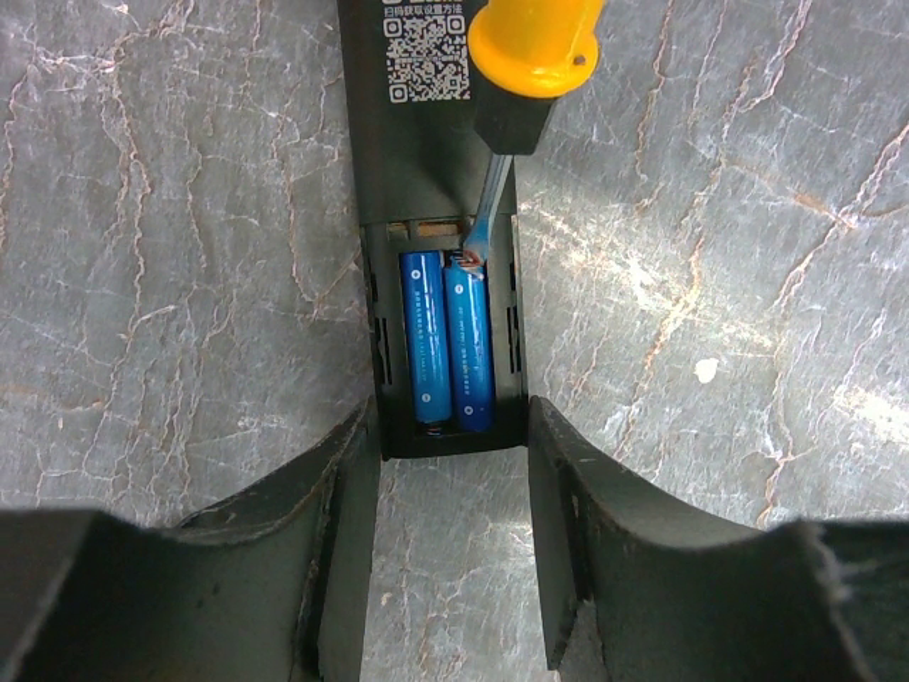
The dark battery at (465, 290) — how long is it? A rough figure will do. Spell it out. forty-one millimetres
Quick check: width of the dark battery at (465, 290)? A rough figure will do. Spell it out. ten millimetres
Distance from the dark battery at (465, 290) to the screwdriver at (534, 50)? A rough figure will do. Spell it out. sixty-nine millimetres
